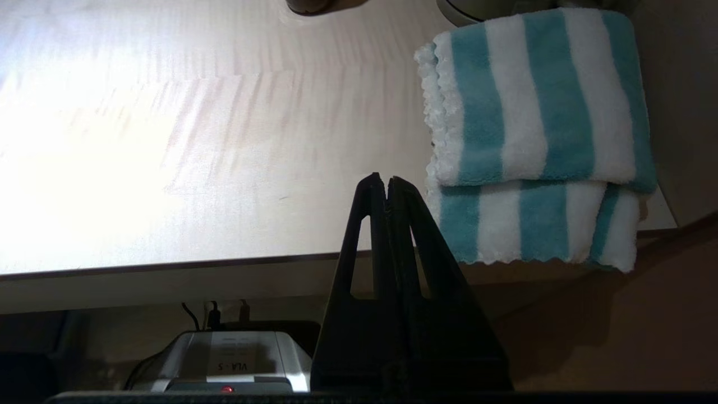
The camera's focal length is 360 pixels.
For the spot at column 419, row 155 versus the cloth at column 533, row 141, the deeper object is the spot at column 419, row 155.
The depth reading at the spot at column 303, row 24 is 40.5 cm.
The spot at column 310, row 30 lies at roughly 40.0 cm from the camera.
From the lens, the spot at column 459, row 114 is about 26.6 cm away.
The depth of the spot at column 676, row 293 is 32.0 cm.
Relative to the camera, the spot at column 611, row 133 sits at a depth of 24.3 cm.
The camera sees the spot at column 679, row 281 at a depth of 31.5 cm.
